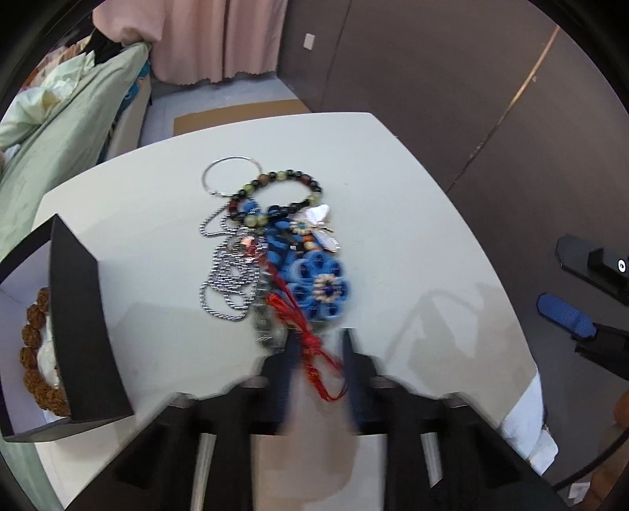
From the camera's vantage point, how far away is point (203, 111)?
91.9 cm

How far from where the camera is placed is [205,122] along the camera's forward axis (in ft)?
2.879

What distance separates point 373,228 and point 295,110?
1.153 metres

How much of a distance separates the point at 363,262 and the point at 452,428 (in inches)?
4.89

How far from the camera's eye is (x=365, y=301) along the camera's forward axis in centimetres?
15.2

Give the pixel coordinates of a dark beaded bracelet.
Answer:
(287, 185)

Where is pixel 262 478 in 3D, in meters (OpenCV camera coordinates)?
(-0.029, 0.112, 0.094)

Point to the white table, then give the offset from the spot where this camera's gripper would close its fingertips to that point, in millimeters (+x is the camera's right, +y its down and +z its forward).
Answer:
(393, 204), offset (66, -93, 63)

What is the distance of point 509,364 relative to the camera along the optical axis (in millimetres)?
145

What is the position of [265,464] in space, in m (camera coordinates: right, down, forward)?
(-0.027, 0.103, 0.099)

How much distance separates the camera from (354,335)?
14.1cm

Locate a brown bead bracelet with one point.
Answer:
(34, 354)

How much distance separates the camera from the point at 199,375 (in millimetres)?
115

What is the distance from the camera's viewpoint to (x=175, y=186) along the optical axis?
16.5cm

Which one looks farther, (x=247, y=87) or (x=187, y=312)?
(x=247, y=87)

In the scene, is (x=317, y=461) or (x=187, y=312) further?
(x=187, y=312)

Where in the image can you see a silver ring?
(230, 175)

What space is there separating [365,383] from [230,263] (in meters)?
0.108

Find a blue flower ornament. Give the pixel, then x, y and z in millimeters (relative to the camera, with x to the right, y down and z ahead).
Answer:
[322, 285], at (4, 6, 126)

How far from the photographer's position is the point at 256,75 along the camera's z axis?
1.187m

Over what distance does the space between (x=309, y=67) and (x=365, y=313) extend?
127.1 cm

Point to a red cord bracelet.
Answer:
[311, 350]

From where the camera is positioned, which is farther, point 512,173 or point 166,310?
point 512,173
